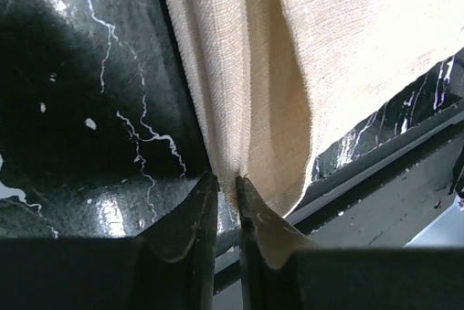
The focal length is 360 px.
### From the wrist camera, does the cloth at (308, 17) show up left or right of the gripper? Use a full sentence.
The cloth at (308, 17) is positioned to the gripper's right.

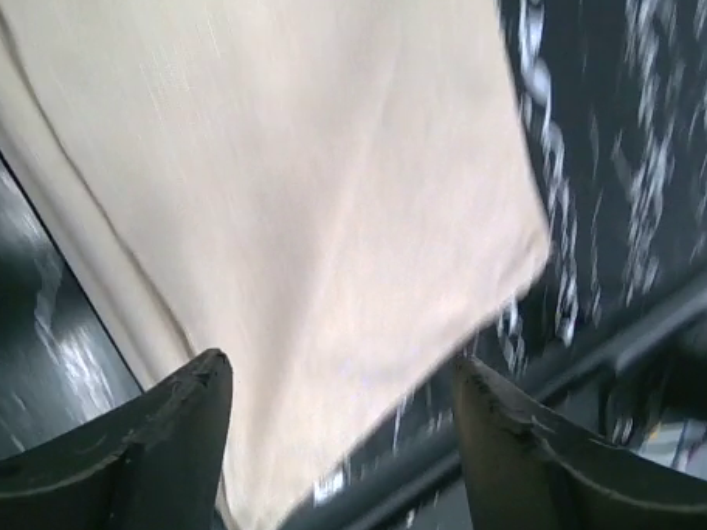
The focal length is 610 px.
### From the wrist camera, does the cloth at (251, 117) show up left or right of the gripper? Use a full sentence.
The cloth at (251, 117) is positioned to the gripper's left.

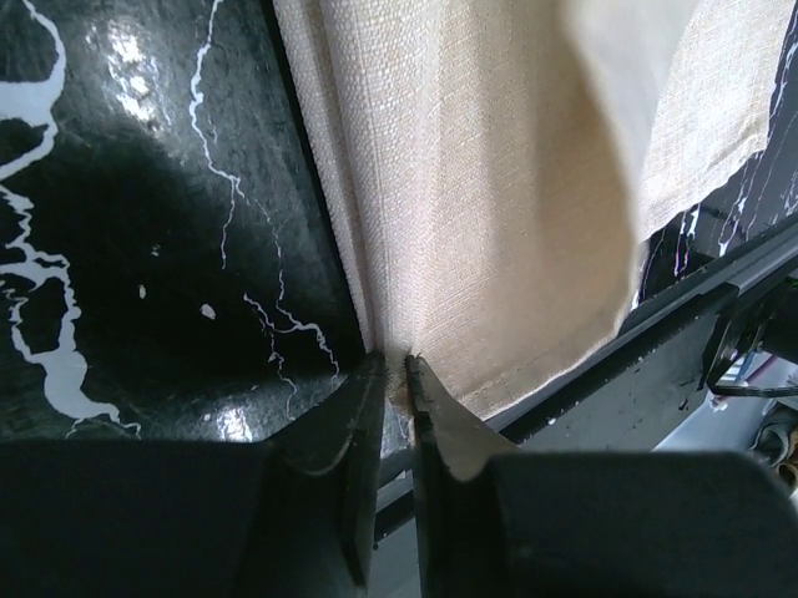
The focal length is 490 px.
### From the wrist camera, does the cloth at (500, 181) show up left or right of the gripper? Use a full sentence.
The cloth at (500, 181) is positioned to the gripper's right.

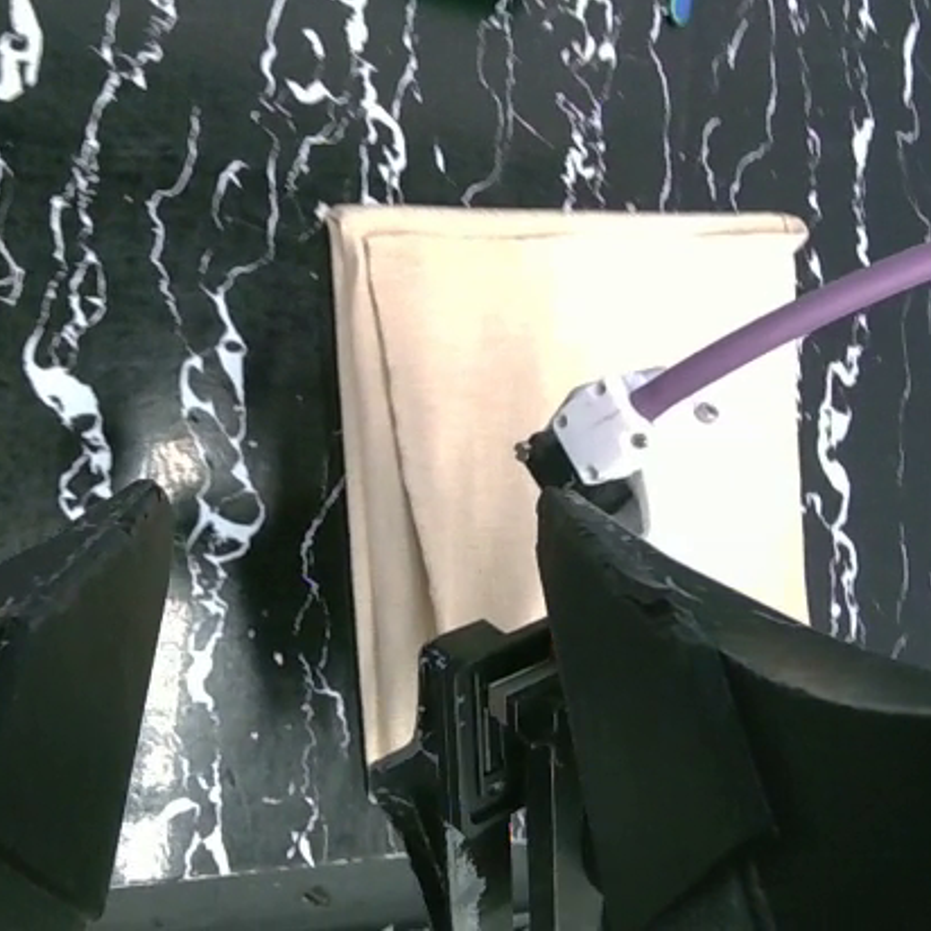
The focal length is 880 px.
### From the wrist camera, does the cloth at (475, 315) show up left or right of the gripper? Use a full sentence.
The cloth at (475, 315) is positioned to the gripper's right.

